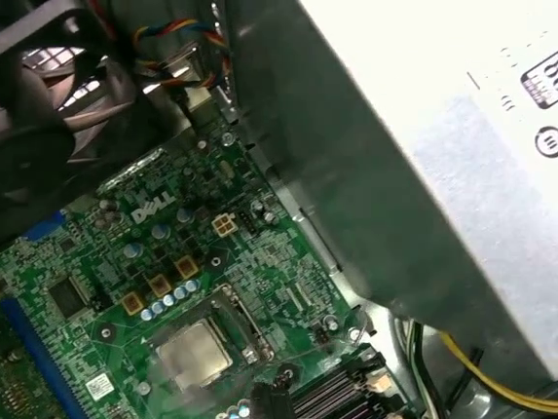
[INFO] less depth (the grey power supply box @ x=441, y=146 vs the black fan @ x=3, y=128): The grey power supply box
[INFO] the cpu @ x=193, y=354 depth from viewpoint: 214 millimeters
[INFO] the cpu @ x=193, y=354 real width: 33 millimeters
